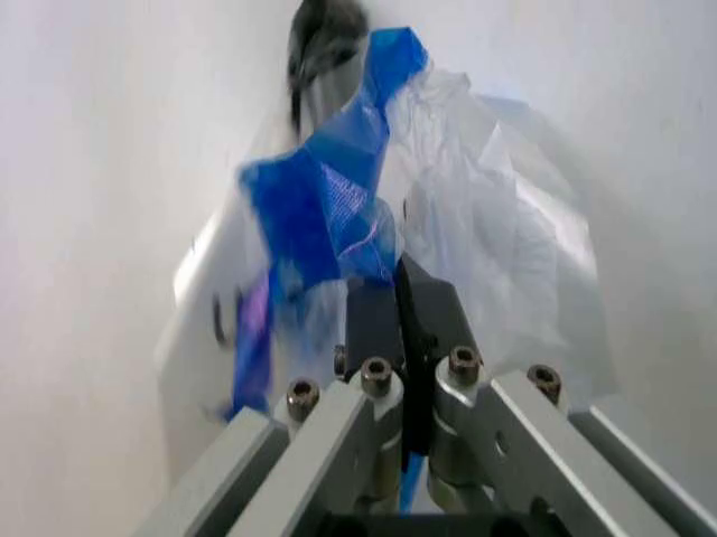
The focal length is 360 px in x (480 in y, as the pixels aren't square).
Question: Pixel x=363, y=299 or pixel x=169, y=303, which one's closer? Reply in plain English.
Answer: Pixel x=363, y=299 is the nearer one.

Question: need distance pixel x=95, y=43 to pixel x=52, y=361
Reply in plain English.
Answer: They're about 32.9 centimeters apart.

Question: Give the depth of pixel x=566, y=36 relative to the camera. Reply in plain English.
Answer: The depth is 25.8 centimeters.

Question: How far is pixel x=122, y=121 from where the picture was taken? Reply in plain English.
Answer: Roughly 40.1 centimeters.

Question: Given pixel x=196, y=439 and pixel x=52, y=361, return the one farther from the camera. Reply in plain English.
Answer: Pixel x=52, y=361, by depth.

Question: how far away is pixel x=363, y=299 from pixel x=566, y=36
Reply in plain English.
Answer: About 24.4 centimeters.

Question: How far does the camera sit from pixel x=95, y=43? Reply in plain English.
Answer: Its depth is about 39.7 centimeters.

